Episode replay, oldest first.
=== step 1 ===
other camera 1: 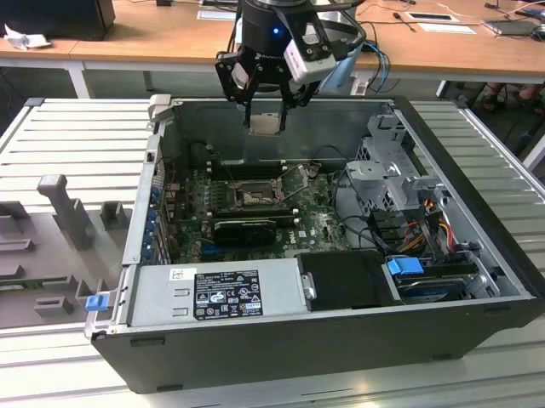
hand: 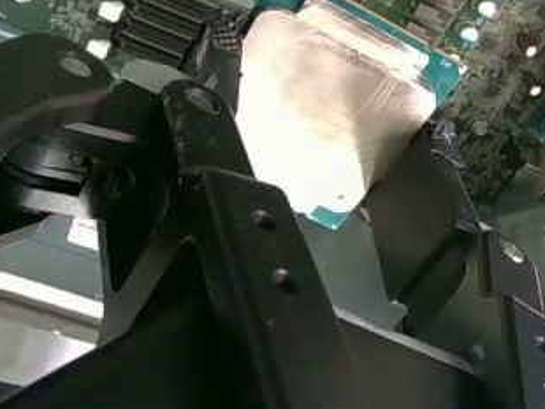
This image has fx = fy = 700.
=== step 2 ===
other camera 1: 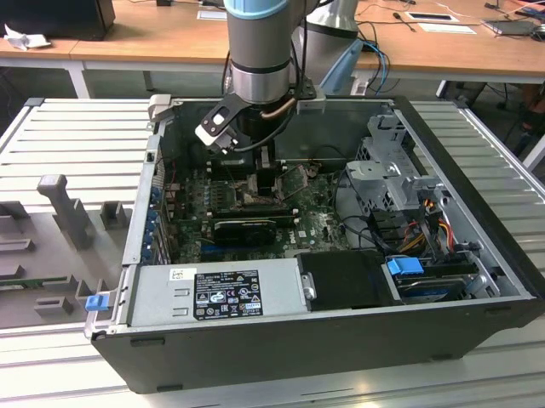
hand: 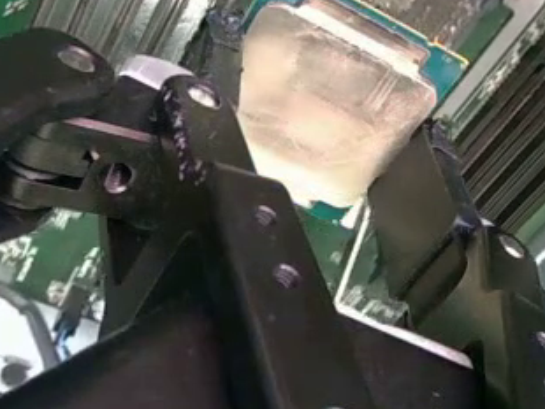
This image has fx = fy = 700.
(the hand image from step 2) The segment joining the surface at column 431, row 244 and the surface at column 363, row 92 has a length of 0.03 m.
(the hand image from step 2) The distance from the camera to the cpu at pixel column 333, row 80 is 0.14 m.
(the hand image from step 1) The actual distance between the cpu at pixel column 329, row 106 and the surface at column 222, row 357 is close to 0.08 m.
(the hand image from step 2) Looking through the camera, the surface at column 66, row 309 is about 0.25 m away.
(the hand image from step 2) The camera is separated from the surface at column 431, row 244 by 0.13 m.
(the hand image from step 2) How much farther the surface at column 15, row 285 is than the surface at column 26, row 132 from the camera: 0.15 m.
